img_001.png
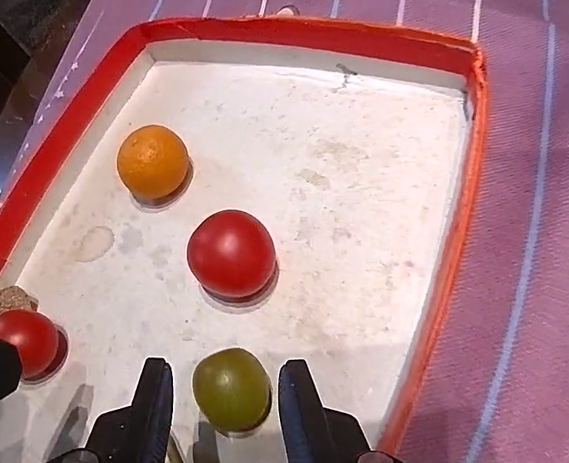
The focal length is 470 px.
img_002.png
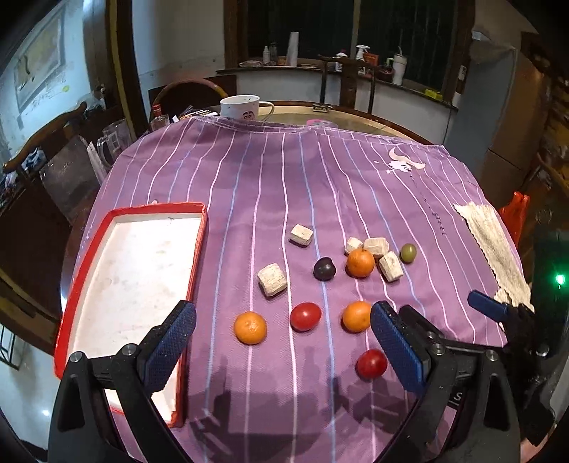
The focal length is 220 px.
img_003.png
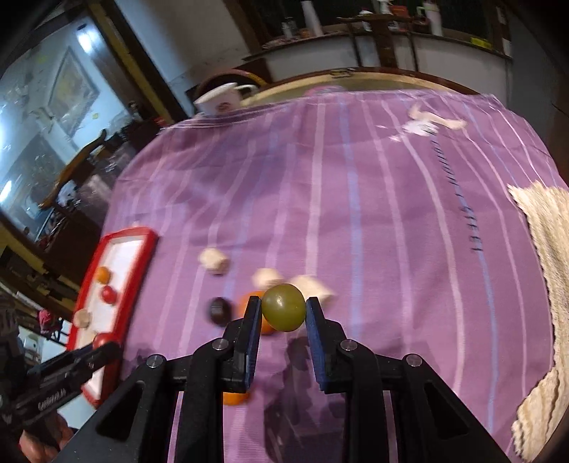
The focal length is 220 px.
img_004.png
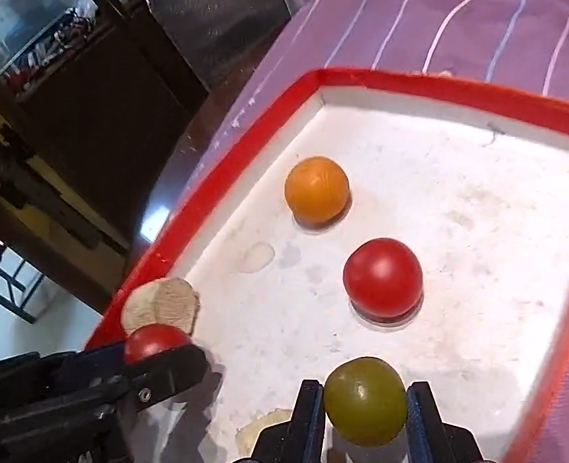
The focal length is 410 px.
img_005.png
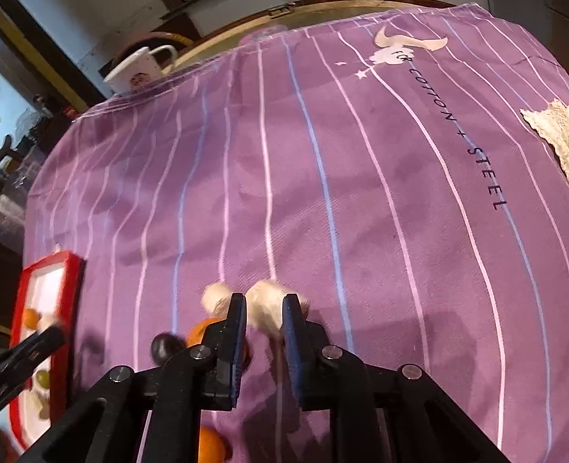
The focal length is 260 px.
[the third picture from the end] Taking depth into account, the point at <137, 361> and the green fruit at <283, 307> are 0.231 metres apart.
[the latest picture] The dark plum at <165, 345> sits 0.151 metres from the camera.
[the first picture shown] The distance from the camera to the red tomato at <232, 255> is 0.166 metres.
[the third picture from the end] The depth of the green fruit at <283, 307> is 0.115 metres.
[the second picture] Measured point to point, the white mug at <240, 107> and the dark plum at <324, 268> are 0.430 metres apart.
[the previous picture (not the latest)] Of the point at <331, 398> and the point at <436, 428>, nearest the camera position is the point at <436, 428>.
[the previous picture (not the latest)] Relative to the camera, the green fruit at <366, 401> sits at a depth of 0.109 metres.
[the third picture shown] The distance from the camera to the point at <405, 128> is 0.262 metres.
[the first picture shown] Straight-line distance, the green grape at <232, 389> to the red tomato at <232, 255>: 0.047 metres.
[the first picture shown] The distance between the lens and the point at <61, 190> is 0.238 metres.
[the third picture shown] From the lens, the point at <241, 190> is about 0.295 metres away.
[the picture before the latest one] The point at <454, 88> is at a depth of 0.207 metres.
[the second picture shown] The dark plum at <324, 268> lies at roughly 0.257 metres from the camera.
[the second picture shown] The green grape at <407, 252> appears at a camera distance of 0.277 metres.
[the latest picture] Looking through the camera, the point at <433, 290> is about 0.132 metres away.
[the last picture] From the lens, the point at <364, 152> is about 0.194 metres away.
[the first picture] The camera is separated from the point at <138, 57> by 0.266 metres.
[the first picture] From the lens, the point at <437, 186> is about 0.187 metres away.
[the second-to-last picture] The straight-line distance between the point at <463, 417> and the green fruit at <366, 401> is 0.050 metres.
